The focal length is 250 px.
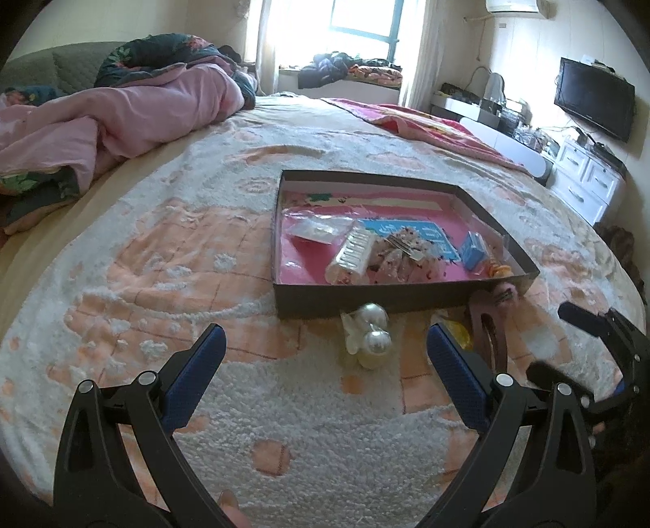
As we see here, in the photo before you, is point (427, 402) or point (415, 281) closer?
point (427, 402)

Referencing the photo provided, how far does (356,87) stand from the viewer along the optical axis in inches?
90.08

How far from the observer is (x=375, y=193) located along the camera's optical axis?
14.63 inches

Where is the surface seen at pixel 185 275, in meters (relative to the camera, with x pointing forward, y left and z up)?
(0.214, 0.133, -0.016)

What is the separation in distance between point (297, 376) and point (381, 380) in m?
0.06

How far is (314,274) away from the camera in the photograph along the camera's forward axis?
0.772 ft

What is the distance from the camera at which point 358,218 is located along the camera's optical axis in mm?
321

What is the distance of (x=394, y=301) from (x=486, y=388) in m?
0.14

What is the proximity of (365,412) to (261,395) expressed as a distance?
6.8 cm

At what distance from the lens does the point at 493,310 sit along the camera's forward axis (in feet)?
0.58

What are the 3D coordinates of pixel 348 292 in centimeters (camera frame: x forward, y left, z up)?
(18.0, -1.8, -2.4)

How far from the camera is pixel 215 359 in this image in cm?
9.5

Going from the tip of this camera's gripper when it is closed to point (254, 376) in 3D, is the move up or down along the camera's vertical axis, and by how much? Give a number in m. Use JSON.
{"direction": "down", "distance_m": 0.044}

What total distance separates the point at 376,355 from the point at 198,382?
10.9 cm

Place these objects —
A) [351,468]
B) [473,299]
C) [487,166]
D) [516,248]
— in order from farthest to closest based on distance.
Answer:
[487,166] > [516,248] > [473,299] > [351,468]

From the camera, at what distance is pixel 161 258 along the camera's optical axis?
8.93 inches

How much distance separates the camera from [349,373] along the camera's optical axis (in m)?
0.16

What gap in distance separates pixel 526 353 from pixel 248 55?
286.2cm

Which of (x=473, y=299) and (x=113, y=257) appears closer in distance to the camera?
(x=473, y=299)

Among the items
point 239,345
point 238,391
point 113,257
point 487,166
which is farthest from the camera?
point 487,166

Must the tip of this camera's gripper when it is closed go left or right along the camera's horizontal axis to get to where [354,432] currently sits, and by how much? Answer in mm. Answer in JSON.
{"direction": "right", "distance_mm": 19}

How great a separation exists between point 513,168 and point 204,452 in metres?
1.26

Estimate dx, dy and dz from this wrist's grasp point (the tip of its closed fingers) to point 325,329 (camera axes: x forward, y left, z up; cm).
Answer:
(5.9, -0.1, -2.0)

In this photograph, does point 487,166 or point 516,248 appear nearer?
point 516,248

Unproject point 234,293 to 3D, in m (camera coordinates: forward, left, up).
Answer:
(0.207, 0.078, -0.030)

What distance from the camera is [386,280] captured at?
0.21 m

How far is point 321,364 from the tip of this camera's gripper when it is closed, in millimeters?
52
